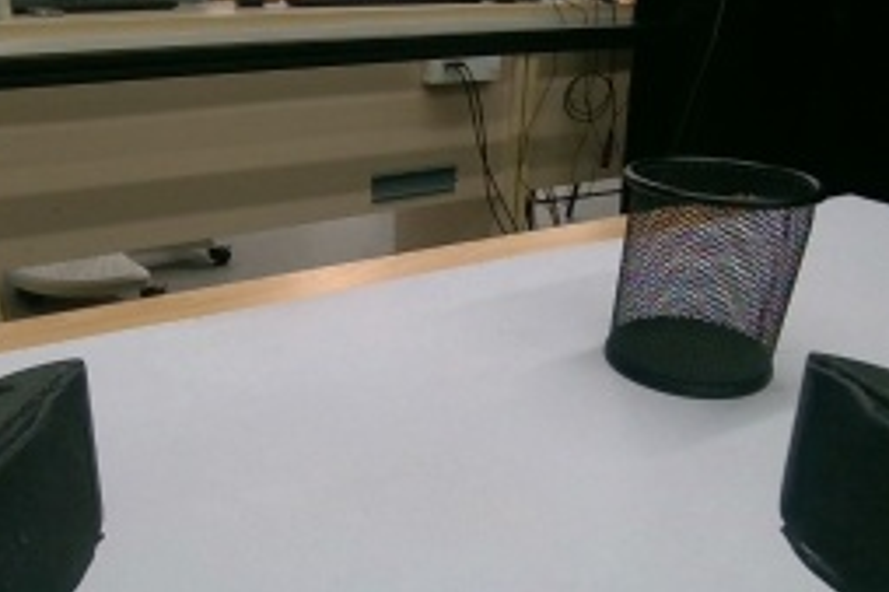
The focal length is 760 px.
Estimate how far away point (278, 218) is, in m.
1.60
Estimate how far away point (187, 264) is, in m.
2.29
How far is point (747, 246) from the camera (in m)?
0.33
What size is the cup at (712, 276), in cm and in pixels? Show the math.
True span ~ 12.6 cm
Edge pixels: (700, 398), (725, 157)
Span in pixels = sqrt((725 - 700)**2 + (398 - 157)**2) = 242 px
